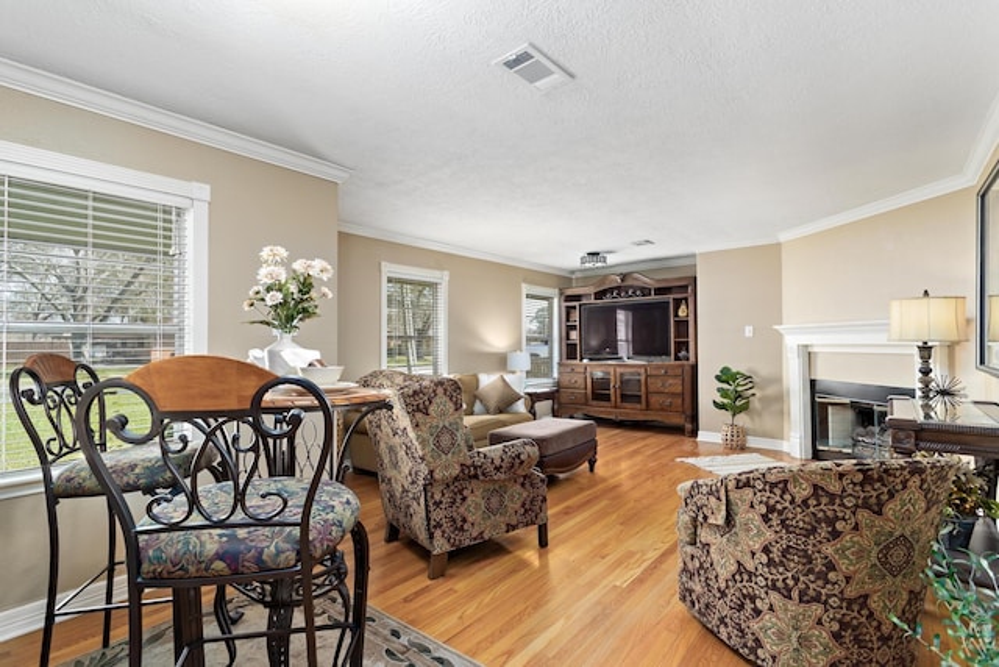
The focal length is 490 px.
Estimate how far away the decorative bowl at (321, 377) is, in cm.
182.9
